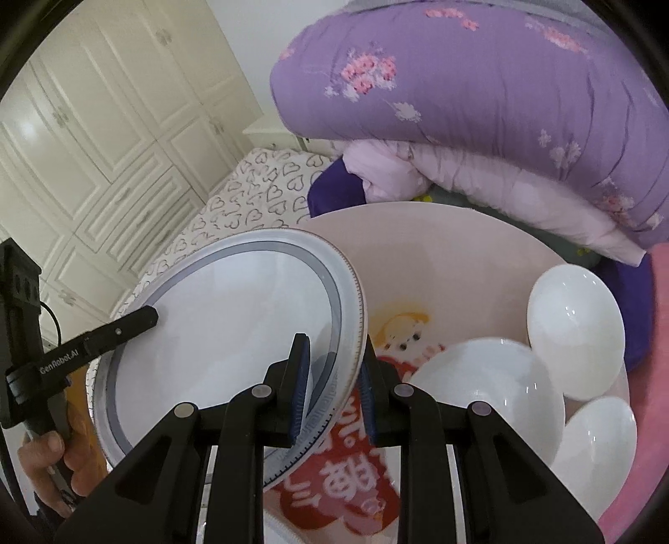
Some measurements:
How far is the table near x=439, y=268 from the plate near x=234, y=335? Give it in millimeters. 212 millimetres
For this image, determine the depth of the surface at x=132, y=310. Give it in millimeters. 174 millimetres
For this image, determine the depth of the surface at x=219, y=219. Give it in millimeters. 1180 millimetres
